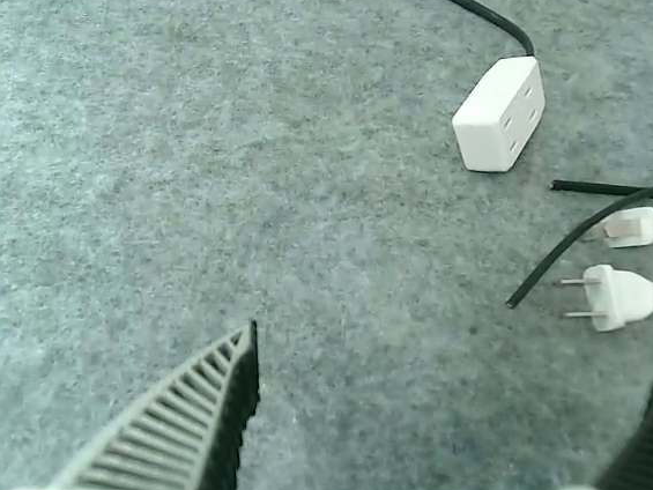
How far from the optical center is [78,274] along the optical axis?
18.3 cm

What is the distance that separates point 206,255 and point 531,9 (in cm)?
17.9

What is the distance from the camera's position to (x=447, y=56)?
8.94 inches

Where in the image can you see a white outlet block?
(501, 113)

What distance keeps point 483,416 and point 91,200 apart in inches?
6.22

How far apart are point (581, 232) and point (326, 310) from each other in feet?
0.317

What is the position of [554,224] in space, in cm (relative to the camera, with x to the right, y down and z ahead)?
(8.4, -0.8, 20.0)

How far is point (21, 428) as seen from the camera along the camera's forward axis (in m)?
0.164

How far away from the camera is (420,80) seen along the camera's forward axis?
221mm

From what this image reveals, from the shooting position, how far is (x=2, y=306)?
17.7cm

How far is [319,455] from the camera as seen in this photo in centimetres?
16.7

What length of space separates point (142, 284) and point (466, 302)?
11.4cm

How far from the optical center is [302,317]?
0.598 feet

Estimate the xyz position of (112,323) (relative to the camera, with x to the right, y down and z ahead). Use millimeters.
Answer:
(-73, 27, 178)

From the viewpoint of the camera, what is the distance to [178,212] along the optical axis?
0.194m
